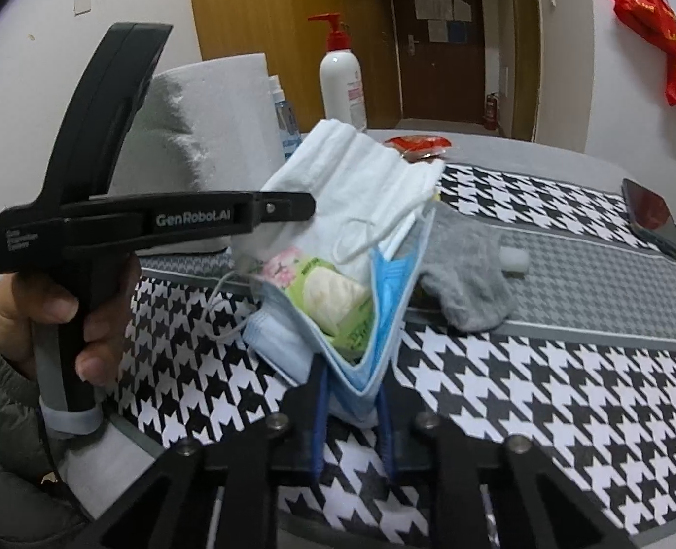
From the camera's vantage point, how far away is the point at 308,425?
0.258 ft

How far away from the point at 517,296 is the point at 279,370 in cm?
14.9

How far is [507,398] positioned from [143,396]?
0.205 m

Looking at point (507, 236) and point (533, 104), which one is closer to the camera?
point (507, 236)

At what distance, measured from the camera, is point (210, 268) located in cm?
23.7

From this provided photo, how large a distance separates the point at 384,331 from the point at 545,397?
93mm

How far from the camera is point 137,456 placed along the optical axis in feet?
0.387

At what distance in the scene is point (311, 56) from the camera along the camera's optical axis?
4.009ft

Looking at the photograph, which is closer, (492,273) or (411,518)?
(411,518)

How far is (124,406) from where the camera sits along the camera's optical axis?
0.470 feet

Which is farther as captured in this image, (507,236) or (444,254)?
(507,236)

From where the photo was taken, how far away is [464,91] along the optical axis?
287.3 centimetres

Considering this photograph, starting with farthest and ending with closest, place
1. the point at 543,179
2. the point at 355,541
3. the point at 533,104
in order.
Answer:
the point at 533,104 → the point at 543,179 → the point at 355,541

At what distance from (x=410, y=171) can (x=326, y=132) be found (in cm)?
6.6

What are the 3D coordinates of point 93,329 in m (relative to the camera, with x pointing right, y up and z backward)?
(-0.112, -0.023, -0.102)

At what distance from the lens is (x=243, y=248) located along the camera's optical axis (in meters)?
0.168

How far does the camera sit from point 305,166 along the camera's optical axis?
18.8 centimetres

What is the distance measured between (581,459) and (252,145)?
1.120ft

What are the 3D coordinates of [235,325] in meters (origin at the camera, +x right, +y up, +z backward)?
(-0.066, -0.032, -0.184)

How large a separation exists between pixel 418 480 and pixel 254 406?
101 mm

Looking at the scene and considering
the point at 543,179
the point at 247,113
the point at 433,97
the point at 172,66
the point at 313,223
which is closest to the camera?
the point at 313,223

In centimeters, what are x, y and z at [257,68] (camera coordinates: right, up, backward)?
(-8.6, 21.6, -25.6)

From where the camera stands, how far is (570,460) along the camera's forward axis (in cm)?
8.7
